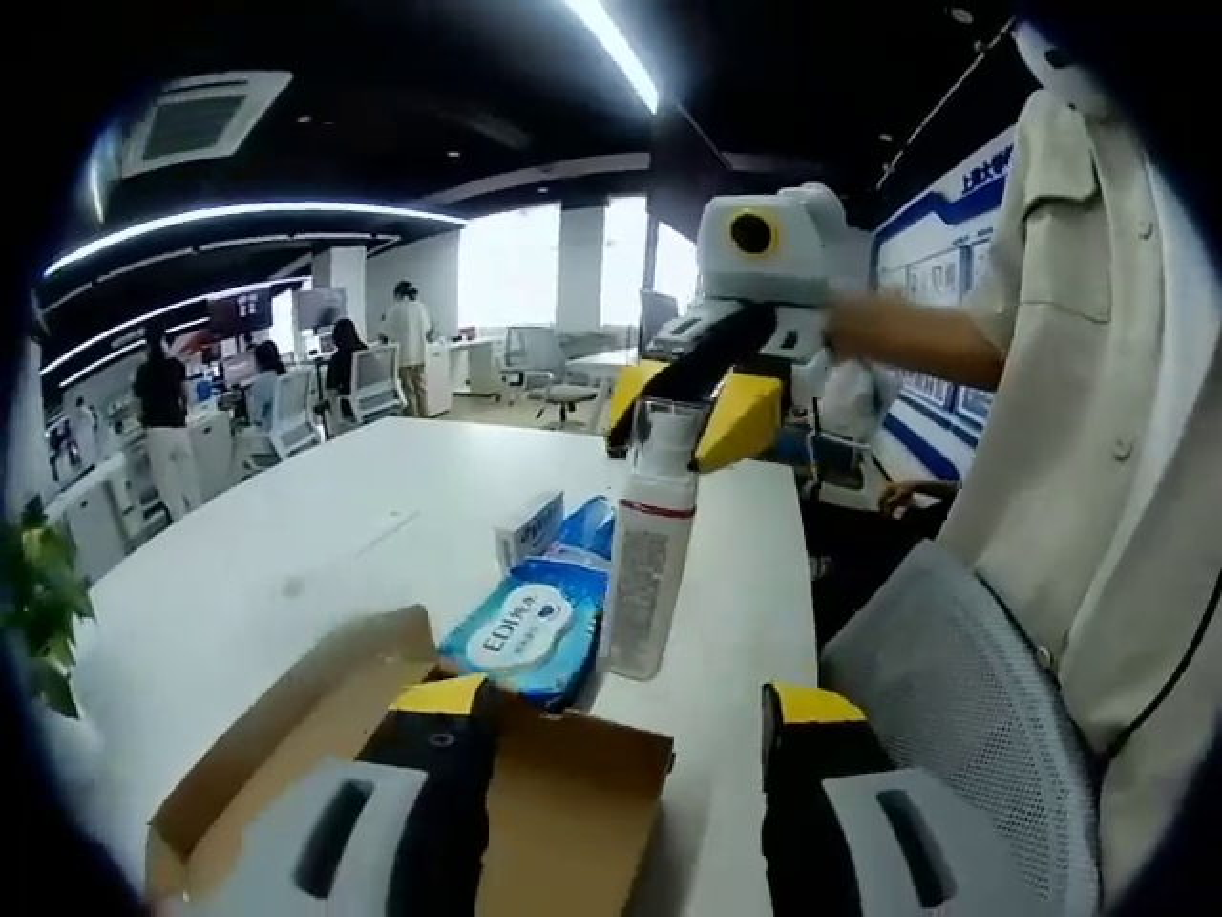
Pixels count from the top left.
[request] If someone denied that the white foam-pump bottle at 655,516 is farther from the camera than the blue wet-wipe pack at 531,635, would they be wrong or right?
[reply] right
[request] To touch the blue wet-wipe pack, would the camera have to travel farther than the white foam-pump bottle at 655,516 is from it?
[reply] yes
